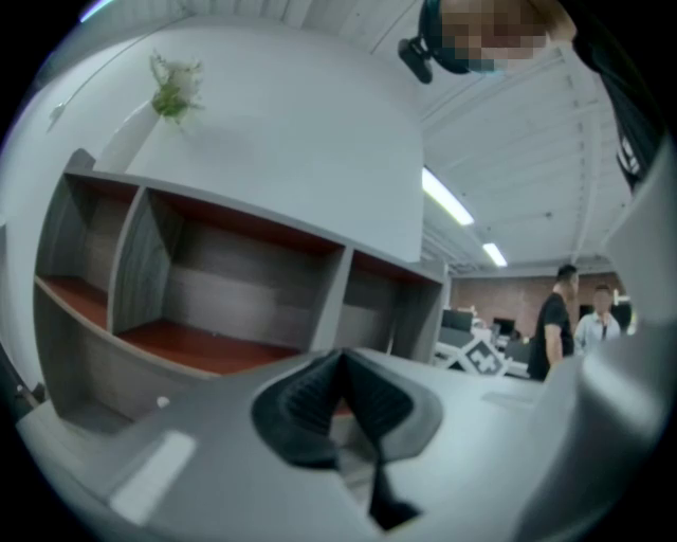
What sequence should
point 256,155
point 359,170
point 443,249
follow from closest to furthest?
point 256,155 < point 359,170 < point 443,249

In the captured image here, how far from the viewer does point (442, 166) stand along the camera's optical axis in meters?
1.487

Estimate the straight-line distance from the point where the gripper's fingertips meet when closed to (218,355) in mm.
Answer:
214

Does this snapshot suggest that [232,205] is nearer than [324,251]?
Yes

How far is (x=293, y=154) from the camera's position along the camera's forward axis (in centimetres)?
33.3

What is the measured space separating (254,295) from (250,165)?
0.286 m

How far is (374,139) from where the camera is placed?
45.3cm

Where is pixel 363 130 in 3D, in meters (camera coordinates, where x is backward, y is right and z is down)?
(-0.434, 0.080, -0.476)

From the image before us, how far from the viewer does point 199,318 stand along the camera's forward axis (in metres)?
0.241

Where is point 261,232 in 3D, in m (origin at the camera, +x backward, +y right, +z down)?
(-0.239, -0.127, -0.062)

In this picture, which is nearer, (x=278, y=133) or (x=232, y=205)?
(x=232, y=205)

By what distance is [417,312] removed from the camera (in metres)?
0.363

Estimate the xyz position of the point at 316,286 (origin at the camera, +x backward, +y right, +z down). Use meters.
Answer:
(-0.318, -0.047, 0.031)

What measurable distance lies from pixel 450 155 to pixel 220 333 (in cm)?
225.4

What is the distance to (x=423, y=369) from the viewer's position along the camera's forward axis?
2.40 inches

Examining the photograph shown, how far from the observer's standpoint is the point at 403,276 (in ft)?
1.130

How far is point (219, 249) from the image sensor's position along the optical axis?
26.2cm

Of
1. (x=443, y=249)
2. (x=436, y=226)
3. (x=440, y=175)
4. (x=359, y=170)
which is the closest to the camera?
(x=359, y=170)

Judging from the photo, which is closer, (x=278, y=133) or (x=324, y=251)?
(x=324, y=251)

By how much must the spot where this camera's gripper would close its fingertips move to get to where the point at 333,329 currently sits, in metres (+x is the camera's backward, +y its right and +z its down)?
(-0.101, -0.016, 0.028)

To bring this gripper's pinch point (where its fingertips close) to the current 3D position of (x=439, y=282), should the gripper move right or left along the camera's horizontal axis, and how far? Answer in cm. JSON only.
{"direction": "right", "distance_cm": 21.1}

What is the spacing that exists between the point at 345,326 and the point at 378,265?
0.170 metres

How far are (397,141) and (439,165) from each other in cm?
154.6

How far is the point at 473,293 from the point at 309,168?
5.271 m

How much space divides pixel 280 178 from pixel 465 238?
3741 millimetres

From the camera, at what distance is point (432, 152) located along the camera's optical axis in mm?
1363

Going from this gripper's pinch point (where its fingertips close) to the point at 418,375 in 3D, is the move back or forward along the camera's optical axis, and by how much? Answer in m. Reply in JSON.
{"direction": "back", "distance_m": 0.052}
